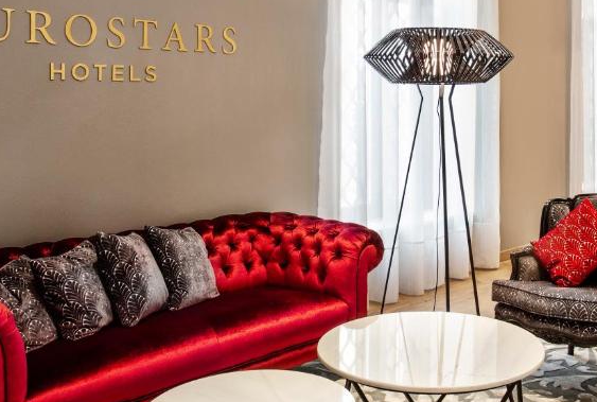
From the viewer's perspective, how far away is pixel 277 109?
457cm

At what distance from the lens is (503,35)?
617 cm

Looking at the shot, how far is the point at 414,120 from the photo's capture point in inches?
210

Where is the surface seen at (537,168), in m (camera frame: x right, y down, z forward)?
(2.17, -0.30, 6.63)

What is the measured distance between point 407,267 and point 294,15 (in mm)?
1911

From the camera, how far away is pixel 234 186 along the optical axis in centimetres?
442

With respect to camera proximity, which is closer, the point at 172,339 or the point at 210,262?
the point at 172,339

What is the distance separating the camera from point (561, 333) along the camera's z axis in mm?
3383

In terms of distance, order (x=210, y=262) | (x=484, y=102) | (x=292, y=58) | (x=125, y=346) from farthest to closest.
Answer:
(x=484, y=102) > (x=292, y=58) > (x=210, y=262) > (x=125, y=346)

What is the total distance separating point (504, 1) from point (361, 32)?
76.8 inches

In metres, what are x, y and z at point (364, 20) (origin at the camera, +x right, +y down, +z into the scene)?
(0.43, -1.18, 4.87)

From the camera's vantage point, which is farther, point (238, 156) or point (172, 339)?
point (238, 156)

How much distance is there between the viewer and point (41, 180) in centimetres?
369

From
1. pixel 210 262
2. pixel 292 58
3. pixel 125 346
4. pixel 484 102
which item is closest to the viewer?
pixel 125 346

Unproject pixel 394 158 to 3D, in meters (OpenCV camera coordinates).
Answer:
(0.67, -0.30, 5.15)

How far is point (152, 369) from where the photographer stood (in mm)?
3037

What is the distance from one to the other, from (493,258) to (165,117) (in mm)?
3104

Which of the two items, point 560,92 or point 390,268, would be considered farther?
point 560,92

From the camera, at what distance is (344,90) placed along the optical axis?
4823 mm

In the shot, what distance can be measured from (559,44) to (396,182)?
2.71 m

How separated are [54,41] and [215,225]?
3.93ft

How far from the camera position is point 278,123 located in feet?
15.0

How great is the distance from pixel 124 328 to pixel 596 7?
19.4ft
